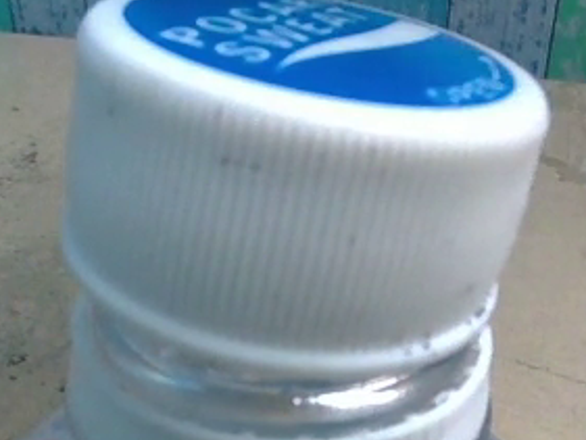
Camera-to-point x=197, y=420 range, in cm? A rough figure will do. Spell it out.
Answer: Seven centimetres.
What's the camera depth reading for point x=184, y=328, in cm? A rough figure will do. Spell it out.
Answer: Seven centimetres.
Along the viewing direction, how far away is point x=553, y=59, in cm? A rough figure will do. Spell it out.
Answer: Sixty-six centimetres.
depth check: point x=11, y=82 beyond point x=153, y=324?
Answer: Yes.
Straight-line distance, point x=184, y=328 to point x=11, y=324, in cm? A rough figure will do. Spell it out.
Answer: Twenty-seven centimetres.
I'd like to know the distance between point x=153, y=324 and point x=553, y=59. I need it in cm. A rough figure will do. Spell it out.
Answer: Sixty-five centimetres.
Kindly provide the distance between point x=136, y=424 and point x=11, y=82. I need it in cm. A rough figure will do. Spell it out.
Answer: Fifty-six centimetres.
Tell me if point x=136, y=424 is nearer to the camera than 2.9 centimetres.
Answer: No.
